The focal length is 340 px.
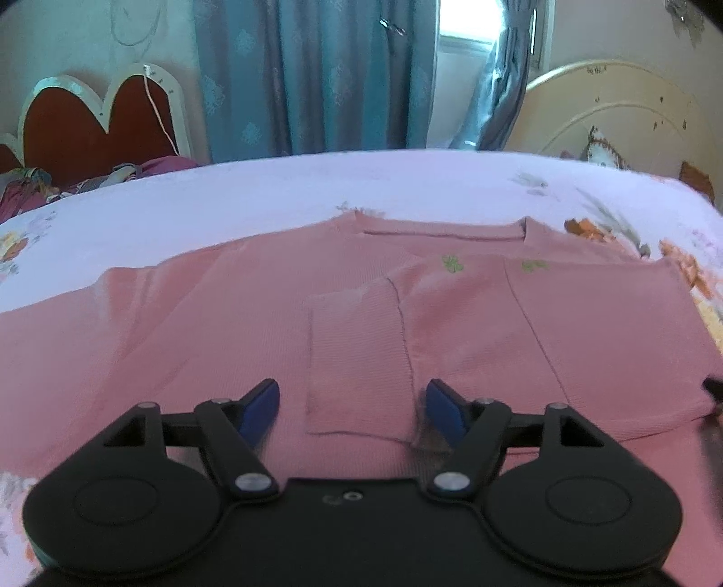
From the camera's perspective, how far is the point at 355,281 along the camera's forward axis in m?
0.232

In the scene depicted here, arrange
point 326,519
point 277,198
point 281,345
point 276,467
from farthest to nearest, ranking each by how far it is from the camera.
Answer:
point 277,198, point 281,345, point 276,467, point 326,519

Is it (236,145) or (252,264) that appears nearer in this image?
(252,264)

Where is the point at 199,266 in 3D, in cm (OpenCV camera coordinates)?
(-12.5, -3.2, 24.9)

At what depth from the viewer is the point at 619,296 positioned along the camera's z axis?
0.224 m

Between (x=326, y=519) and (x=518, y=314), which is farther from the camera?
(x=518, y=314)

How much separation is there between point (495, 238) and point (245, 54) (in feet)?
3.634

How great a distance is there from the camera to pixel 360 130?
3.680 ft

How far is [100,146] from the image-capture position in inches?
40.03

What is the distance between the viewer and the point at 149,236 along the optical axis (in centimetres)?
29.0

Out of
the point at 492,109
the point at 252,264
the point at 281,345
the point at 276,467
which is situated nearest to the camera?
the point at 276,467

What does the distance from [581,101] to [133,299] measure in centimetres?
161.6

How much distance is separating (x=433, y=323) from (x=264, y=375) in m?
0.105

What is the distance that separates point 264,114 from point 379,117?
40.9cm

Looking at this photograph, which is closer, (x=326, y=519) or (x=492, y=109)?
(x=326, y=519)

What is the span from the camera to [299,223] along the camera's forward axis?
0.963 ft

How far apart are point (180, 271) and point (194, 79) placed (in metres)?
1.201

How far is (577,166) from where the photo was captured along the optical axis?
43.4cm

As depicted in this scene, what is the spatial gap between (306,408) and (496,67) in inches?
52.19

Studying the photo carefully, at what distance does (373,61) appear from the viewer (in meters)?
0.929

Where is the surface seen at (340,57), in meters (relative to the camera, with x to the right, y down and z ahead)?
(-0.050, -0.846, 0.916)

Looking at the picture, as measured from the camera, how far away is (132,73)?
0.861 meters

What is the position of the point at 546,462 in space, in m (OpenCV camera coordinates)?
(0.043, 0.035, 0.060)
